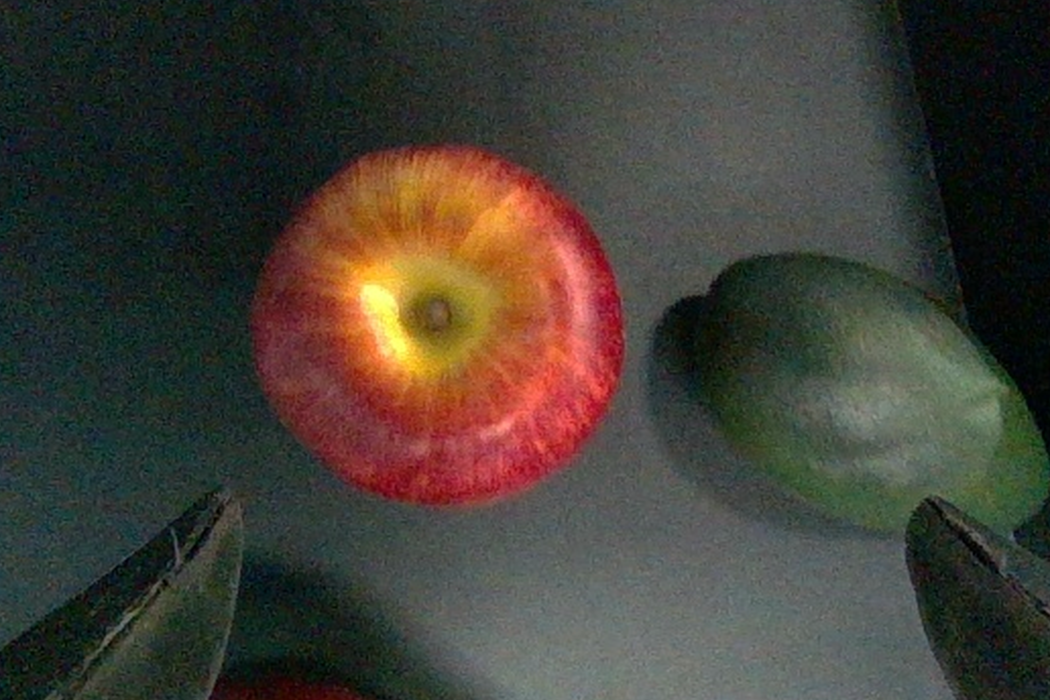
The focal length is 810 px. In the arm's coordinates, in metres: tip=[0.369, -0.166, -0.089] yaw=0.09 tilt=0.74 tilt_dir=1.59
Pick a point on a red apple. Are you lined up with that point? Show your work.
Red apple: pixel (438, 322)
Spot straight below the gripper: (500, 519)
Error right in the image ≈ -0.018 m
Error up in the image ≈ 0.037 m
Image right, in the arm's axes = (cos(yaw), sin(yaw)) = (cos(0.09), sin(0.09)) = (0.996, 0.090)
Image up, in the arm's axes = (-sin(yaw), cos(yaw)) = (-0.090, 0.996)
Move = error right × image right + error up × image up = -0.018 × (0.996, 0.090) + 0.037 × (-0.090, 0.996) = (-0.021, 0.035) m
Target = tip + move = (0.369, -0.166) + (-0.021, 0.035) = (0.348, -0.131) m
Distance to move = √((-0.021)² + 0.035²) = 0.041 m
Lined up (within 0.02 m)? 0.041 ≥ 0.02, so no
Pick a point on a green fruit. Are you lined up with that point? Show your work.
Green fruit: pixel (863, 387)
Spot straight below the gripper: (500, 519)
Error right in the image ≈ 0.076 m
Error up in the image ≈ 0.030 m
Image right, in the arm's axes = (cos(yaw), sin(yaw)) = (cos(0.09), sin(0.09)) = (0.996, 0.090)
Image up, in the arm's axes = (-sin(yaw), cos(yaw)) = (-0.090, 0.996)
Move = error right × image right + error up × image up = 0.076 × (0.996, 0.090) + 0.030 × (-0.090, 0.996) = (0.073, 0.037) m
Target = tip + move = (0.369, -0.166) + (0.073, 0.037) = (0.442, -0.129) m
Distance to move = √(0.073² + 0.037²) = 0.082 m
Lined up (within 0.02 m)? 0.082 ≥ 0.02, so no
